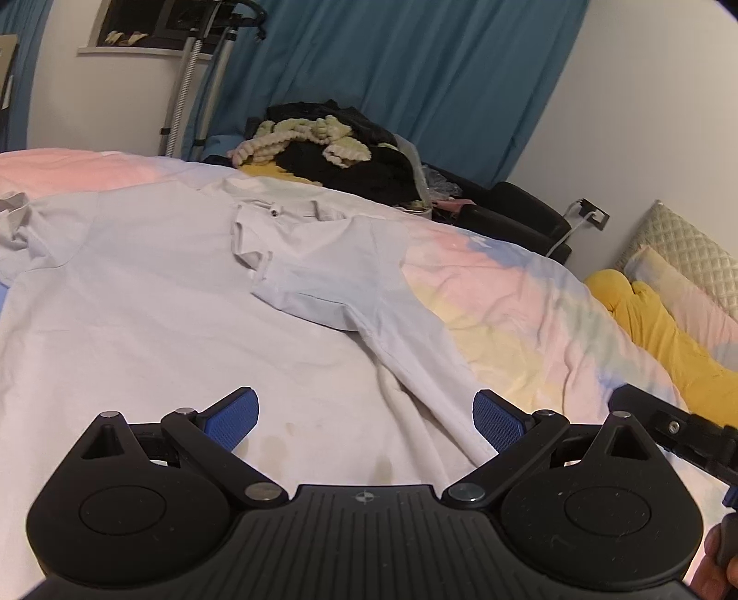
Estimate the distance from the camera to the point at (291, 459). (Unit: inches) 8.1 inches
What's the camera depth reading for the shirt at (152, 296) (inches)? 10.3 inches
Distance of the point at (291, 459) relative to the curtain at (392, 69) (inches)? 65.3 inches
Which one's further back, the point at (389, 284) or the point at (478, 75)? the point at (478, 75)
